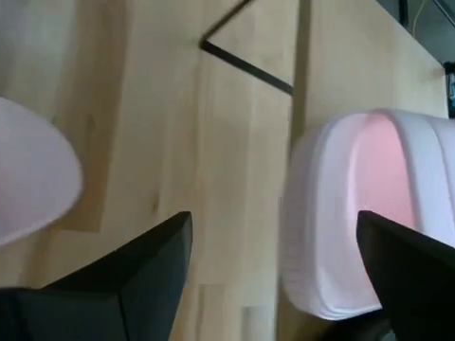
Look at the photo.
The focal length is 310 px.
* **gap fingertips the pink slide located at (10, 170):** 15.7 cm
